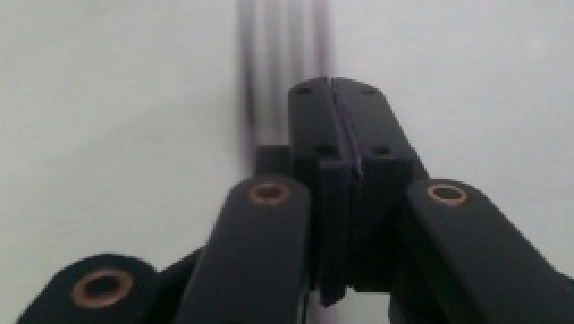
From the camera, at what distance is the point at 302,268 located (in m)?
0.065

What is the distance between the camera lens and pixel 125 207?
118 millimetres

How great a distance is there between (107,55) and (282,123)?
1.83 inches

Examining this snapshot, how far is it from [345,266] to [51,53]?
3.46 inches

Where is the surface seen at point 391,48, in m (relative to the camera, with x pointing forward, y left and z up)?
(0.135, -0.029, 0.031)

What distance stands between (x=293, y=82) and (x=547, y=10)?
8.1 centimetres

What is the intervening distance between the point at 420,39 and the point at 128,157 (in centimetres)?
8.4

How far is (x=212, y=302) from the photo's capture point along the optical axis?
0.058m

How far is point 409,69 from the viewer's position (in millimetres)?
134

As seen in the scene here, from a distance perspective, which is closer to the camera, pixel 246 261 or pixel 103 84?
pixel 246 261

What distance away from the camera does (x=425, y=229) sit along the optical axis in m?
0.073

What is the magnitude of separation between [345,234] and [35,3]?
9.6 cm

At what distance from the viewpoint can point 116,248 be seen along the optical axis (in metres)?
0.116

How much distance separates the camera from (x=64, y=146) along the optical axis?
0.387 feet

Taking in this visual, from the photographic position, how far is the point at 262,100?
12.7cm

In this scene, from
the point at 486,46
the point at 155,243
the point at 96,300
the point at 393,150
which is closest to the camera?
the point at 96,300

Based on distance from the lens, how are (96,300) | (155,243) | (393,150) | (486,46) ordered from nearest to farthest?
(96,300), (393,150), (155,243), (486,46)

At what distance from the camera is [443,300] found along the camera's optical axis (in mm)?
67

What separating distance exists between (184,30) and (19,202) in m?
0.057

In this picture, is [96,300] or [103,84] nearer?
[96,300]

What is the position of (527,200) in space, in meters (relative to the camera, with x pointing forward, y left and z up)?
(0.133, -0.066, -0.011)

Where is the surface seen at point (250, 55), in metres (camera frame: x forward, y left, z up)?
(0.128, 0.009, 0.028)

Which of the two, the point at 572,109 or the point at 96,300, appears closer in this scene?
the point at 96,300
